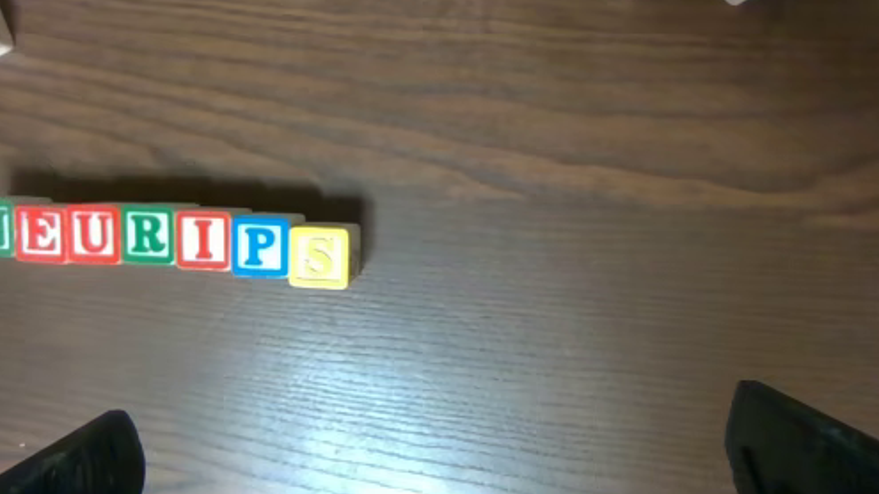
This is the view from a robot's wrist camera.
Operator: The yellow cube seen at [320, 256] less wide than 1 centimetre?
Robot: No.
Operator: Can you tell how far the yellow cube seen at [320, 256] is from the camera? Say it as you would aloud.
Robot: Twenty-nine centimetres.
